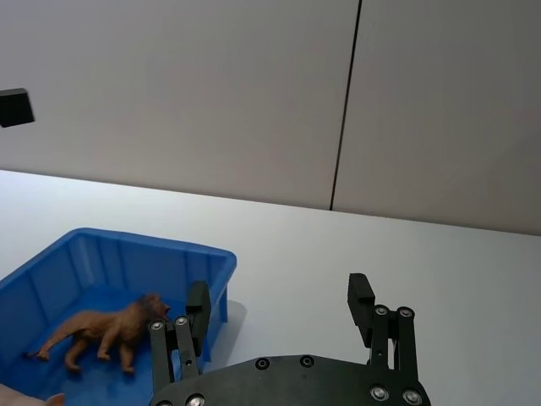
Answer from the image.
**Question:** Is the distance from the camera to the point at column 165, row 99 smaller than the distance from the camera to the point at column 352, row 47? (yes/no)
**Answer:** No.

**Question:** Would you say the point at column 296, row 331 or the point at column 117, row 181 is farther from the camera?
**Answer:** The point at column 117, row 181.

**Question:** is the point at column 30, row 175 behind the point at column 460, row 192 depth-wise
(yes/no)
**Answer:** Yes.

**Question:** In this picture, how far from the camera is the point at column 286, row 156?
**Answer:** 53.6 centimeters.

**Question:** Distance between the point at column 286, row 156 and the point at column 352, row 47 please
**Answer:** 18.2 centimeters.

